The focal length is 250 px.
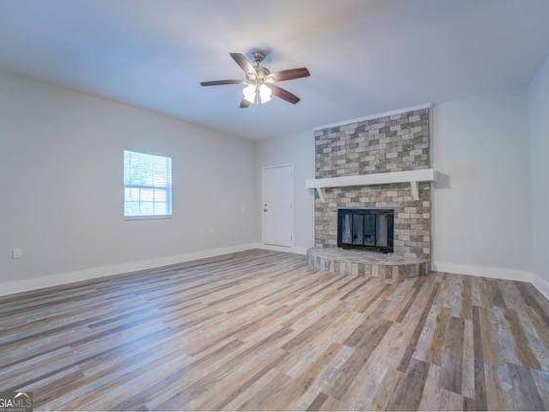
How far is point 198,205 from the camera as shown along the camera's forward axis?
5.30m

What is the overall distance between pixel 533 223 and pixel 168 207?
18.6ft

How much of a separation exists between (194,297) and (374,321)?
197 centimetres

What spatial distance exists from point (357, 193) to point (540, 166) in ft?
8.12

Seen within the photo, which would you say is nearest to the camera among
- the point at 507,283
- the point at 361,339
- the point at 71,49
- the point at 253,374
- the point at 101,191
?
the point at 253,374

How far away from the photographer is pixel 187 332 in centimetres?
218

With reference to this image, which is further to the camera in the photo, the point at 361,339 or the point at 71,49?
the point at 71,49

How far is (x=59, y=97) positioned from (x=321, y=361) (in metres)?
4.58

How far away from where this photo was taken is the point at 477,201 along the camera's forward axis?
3761 mm

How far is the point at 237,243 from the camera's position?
6.07 m

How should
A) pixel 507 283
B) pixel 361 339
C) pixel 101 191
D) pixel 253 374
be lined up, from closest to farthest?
pixel 253 374, pixel 361 339, pixel 507 283, pixel 101 191

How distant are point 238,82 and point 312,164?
10.1 feet

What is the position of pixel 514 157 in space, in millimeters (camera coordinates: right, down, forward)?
(3407, -693, 3503)

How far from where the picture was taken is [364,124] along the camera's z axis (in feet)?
15.5

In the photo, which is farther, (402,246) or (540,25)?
(402,246)

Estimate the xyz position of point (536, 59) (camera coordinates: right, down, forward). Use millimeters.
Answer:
(2988, -1667, 2805)

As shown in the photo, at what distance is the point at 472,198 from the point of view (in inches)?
150

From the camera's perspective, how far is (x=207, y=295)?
10.0ft

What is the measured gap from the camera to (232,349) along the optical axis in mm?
1902

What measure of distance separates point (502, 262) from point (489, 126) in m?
2.00

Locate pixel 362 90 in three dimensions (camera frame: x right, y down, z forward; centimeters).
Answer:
(127, -165, 360)

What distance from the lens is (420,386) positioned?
4.84ft
